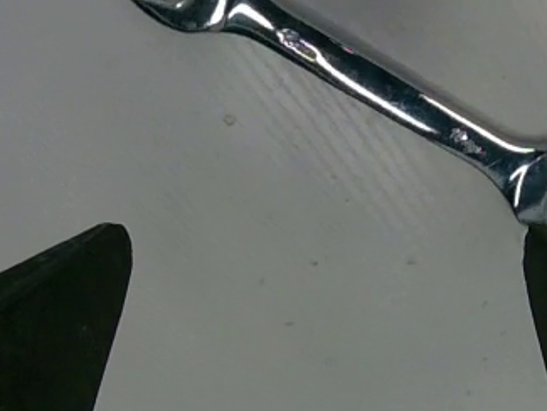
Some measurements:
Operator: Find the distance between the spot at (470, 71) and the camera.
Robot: 204 mm
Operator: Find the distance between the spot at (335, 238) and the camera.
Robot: 244 mm
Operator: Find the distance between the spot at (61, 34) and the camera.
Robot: 209 mm
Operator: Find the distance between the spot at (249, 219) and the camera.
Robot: 242 mm
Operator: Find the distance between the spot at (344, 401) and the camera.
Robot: 291 mm
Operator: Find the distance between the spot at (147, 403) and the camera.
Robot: 298 mm
